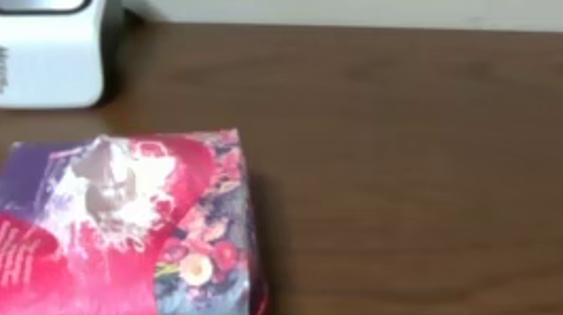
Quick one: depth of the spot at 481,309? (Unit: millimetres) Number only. 319
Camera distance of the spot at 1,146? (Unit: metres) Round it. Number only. 0.45
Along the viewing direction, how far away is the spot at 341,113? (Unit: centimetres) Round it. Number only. 48
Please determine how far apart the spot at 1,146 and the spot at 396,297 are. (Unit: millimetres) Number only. 277
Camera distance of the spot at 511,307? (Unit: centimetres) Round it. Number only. 32
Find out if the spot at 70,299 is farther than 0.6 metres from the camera nope
